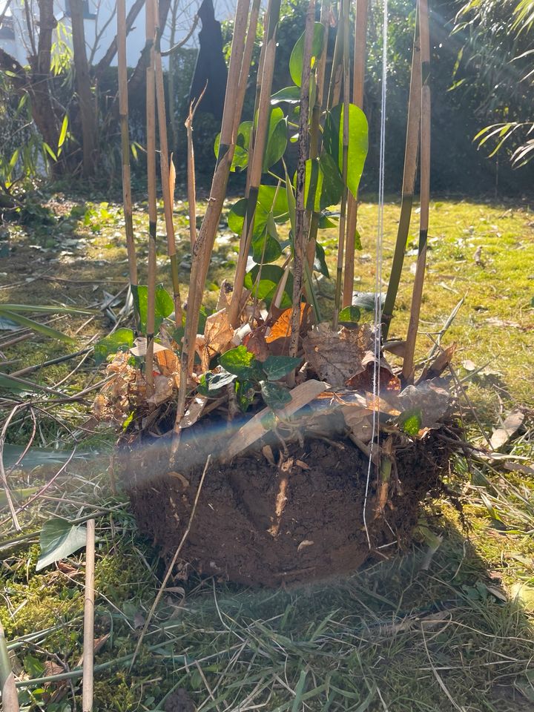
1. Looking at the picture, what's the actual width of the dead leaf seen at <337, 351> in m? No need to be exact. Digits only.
0.07
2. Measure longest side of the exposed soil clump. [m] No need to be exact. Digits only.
0.34
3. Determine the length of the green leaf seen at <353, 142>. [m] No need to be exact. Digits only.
0.10
